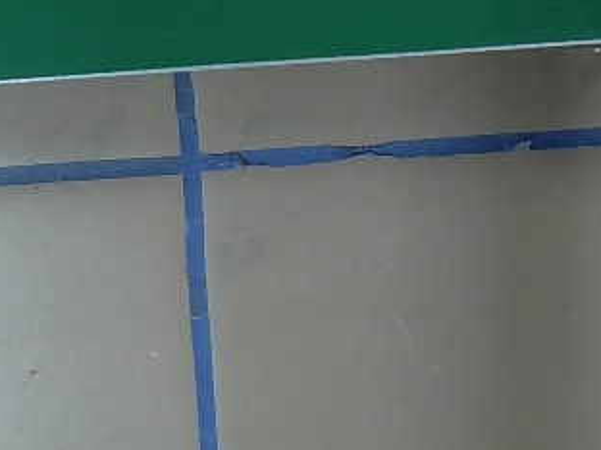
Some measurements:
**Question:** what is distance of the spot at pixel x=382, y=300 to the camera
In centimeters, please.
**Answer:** 49.5

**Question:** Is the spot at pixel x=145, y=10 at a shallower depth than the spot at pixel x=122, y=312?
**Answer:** Yes

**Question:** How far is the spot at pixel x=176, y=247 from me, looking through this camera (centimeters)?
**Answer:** 47.8

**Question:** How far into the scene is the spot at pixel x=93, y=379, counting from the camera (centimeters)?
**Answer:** 48.5

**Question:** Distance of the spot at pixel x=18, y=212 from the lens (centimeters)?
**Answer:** 46.5

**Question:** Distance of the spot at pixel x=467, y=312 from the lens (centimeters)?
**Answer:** 50.2

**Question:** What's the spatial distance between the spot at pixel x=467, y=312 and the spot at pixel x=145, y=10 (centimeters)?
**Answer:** 24.3

